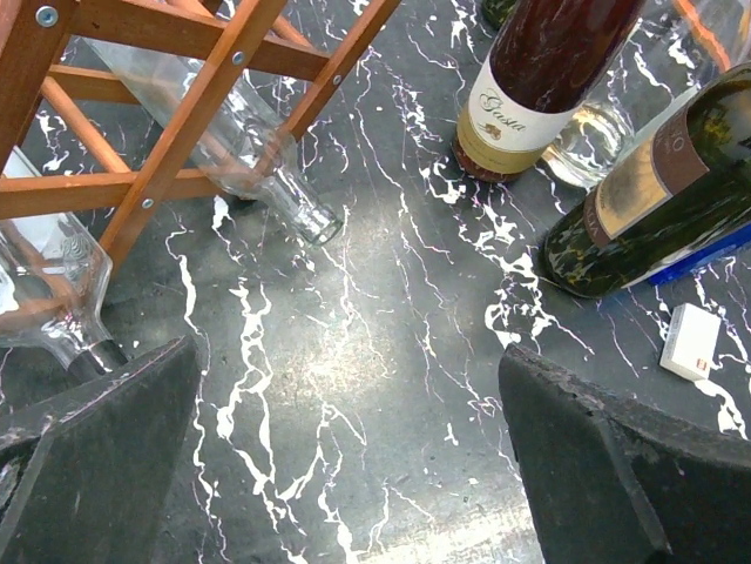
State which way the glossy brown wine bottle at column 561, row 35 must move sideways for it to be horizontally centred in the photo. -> left
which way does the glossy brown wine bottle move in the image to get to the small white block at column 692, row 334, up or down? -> down
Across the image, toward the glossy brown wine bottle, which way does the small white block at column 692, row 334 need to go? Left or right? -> left
